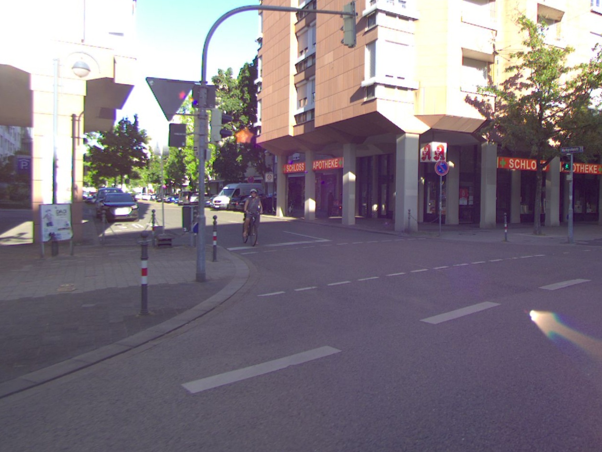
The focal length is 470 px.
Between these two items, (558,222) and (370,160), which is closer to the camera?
(558,222)

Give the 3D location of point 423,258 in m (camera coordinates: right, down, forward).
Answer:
(2.92, 0.76, 11.08)

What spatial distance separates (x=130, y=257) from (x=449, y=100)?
46.9ft

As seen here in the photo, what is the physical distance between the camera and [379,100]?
1931 cm

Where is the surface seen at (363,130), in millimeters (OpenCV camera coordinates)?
(3146, -4546, 23026)

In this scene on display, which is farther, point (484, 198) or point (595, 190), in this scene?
point (595, 190)

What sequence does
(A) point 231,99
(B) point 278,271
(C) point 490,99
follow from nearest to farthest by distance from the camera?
(B) point 278,271, (C) point 490,99, (A) point 231,99

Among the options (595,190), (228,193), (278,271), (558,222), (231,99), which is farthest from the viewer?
(228,193)

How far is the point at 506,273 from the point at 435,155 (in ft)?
46.4

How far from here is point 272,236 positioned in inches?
682

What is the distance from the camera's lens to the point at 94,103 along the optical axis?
20.3 m

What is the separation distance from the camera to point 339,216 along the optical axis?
30.6 m

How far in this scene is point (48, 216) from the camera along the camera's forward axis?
40.7 feet

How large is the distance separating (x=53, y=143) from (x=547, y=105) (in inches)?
698

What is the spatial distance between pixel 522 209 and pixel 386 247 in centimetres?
1765

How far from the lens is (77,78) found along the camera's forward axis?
14956 millimetres

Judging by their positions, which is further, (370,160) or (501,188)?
(370,160)

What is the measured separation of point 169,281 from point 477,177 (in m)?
21.2

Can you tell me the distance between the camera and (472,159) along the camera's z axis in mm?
31564

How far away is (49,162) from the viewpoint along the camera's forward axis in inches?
579

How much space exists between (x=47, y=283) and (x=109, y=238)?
9494mm

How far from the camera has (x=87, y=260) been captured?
439 inches

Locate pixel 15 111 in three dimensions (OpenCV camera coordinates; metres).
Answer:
(-12.98, -5.10, 23.09)
